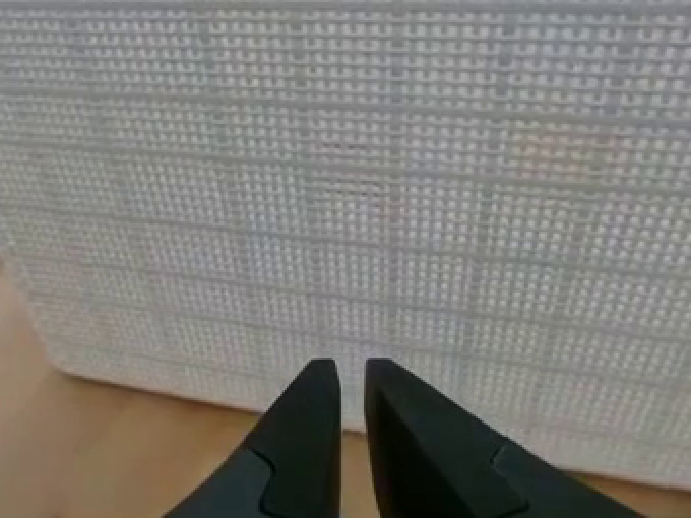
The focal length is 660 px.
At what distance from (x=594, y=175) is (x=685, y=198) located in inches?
0.91

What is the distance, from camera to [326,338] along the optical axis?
236mm

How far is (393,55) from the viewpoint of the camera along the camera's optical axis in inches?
6.68

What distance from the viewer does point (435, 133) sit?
0.180m

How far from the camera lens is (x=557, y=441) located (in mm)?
241

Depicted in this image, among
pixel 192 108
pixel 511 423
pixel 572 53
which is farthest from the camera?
pixel 511 423

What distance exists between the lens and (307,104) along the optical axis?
0.183 metres

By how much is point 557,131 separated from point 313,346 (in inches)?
4.47

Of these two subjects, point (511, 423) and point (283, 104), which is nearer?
point (283, 104)

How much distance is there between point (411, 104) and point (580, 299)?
0.078m

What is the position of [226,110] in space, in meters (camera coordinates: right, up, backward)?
(-0.035, 0.043, -0.190)

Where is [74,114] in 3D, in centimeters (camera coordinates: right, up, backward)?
(-8.7, 4.6, -20.3)

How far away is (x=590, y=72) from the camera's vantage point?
0.163m

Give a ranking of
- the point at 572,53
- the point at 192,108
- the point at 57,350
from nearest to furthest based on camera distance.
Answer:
the point at 572,53, the point at 192,108, the point at 57,350

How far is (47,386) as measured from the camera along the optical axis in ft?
0.958

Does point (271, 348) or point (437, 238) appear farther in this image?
point (271, 348)

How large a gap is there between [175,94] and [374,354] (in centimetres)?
11.1

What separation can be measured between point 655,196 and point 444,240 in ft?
0.185

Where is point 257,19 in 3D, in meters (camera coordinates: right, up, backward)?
(-0.023, 0.063, -0.172)

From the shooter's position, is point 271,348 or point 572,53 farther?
point 271,348

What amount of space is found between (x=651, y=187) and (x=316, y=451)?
5.44 inches

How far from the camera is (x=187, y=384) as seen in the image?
27.3 cm

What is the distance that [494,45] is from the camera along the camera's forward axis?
0.163 meters
